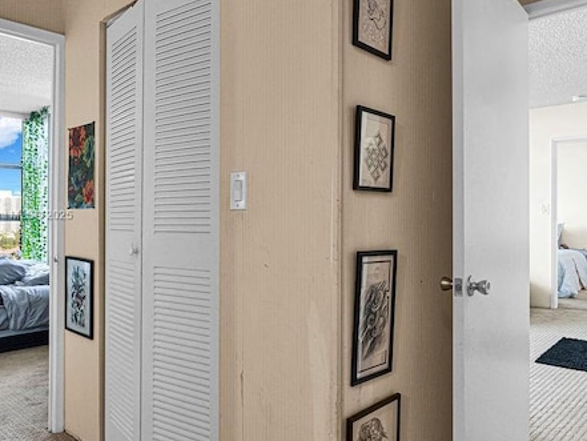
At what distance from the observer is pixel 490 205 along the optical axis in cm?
173

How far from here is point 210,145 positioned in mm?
1779

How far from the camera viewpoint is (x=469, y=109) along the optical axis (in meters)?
1.55

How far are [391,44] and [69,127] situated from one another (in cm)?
184

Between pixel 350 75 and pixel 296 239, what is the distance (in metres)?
0.49

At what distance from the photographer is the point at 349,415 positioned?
4.68 feet

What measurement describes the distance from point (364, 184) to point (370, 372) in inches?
21.9

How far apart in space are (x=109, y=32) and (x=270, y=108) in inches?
50.9

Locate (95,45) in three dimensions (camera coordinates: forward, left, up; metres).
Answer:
(2.47, 0.94, 0.83)

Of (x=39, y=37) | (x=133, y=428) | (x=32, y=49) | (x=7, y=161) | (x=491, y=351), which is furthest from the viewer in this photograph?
(x=7, y=161)

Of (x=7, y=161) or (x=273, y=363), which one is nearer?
(x=273, y=363)

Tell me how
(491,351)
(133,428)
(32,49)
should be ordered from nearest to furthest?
(491,351) < (133,428) < (32,49)

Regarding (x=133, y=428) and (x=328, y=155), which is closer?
(x=328, y=155)

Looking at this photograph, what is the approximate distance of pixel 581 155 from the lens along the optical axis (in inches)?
318

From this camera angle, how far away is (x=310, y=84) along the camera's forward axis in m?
1.42

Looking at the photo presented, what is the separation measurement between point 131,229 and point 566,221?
804cm

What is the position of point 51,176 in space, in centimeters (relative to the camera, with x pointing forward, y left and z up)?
(277, 128, 23)

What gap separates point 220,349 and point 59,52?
193cm

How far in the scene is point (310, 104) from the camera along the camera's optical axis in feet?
4.66

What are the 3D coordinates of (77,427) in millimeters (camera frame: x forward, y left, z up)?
(2616, 1075, -1033)

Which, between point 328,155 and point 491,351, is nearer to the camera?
point 328,155

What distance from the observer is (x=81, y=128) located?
2.59 meters

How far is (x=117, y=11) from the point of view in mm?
2329
